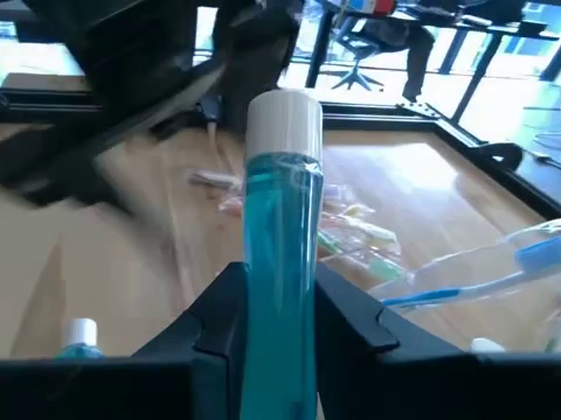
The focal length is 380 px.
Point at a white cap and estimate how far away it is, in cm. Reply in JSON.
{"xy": [283, 117], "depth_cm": 9.9}
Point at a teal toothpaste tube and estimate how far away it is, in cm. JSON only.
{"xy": [281, 222], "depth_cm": 8.9}
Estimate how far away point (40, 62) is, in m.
0.651
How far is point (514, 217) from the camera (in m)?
0.493
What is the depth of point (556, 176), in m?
2.652
